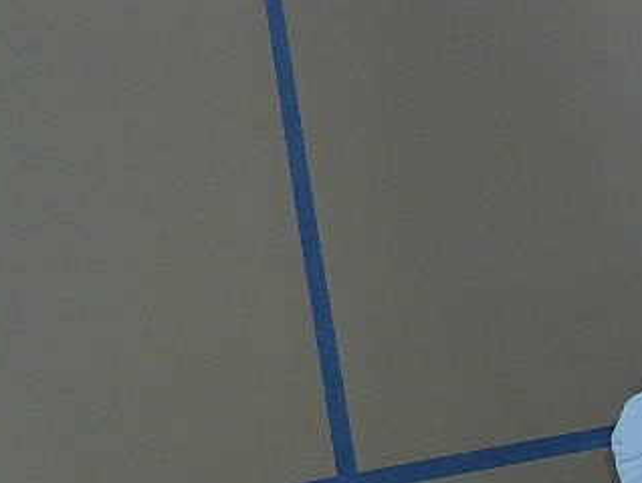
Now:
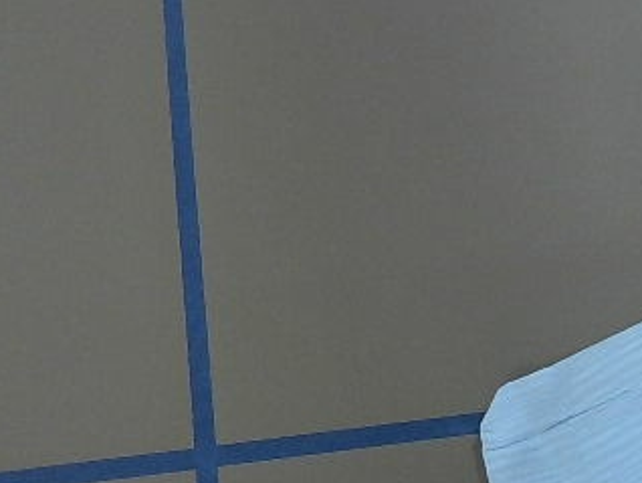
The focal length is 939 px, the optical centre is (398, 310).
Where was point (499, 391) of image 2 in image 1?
[627, 403]
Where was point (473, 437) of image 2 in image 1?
[604, 450]
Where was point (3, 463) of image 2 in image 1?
out of view
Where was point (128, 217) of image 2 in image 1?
[258, 263]
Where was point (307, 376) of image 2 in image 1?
[439, 401]
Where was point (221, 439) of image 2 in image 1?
[361, 466]
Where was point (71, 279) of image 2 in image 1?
[210, 325]
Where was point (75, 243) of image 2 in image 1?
[211, 291]
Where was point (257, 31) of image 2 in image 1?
[363, 78]
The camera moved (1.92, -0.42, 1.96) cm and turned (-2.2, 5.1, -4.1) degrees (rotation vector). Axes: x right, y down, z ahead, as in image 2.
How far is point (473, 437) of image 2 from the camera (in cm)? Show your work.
Same point in image 1: (604, 450)
Lens distortion: small
With the camera's turn undone = (604, 450) rotated by (2.2, -5.1, 4.1) degrees = (508, 423)
Disparity in x = 508 − 473 = 35 px
Pixels from centre = 508 − 398 = 110 px
Depth = (focal length × move right − pixels from centre × move ahead) / disparity = (939 × 1.92 − 110 × 1.96) / 35 = (1802.88 − 215.6) / 35 = 1587.28 / 35 = 45.4 cm
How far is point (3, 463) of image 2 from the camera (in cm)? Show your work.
Same point in image 1: out of view, so can't triangulate
Depth ≈ 43.5 cm
